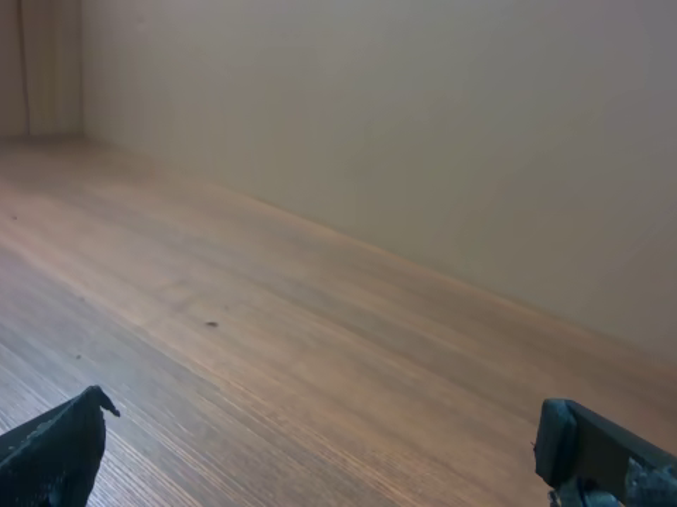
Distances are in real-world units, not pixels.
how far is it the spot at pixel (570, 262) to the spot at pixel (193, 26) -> 68.7 centimeters.
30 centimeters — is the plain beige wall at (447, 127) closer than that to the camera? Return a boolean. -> False
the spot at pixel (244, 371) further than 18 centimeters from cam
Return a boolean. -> True
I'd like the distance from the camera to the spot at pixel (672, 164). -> 49.3 centimeters.
